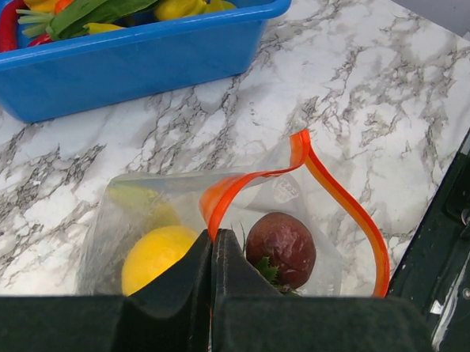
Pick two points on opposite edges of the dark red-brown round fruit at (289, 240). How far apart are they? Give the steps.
True size ≈ 4.0 cm
Edge pixels: (271, 265), (302, 224)
Size in pixels = √((302 - 271)² + (265 - 224)²) = 51 px
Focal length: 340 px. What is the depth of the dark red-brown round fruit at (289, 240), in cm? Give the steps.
Distance = focal length × true size / size in pixels = 340 × 4.0 / 51 = 26.7 cm
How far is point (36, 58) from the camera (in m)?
0.333
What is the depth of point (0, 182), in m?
0.402
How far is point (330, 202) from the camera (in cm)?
43.1
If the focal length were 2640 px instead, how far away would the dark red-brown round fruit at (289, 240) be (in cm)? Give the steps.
Distance = focal length × true size / size in pixels = 2640 × 4.0 / 51 = 207.1 cm
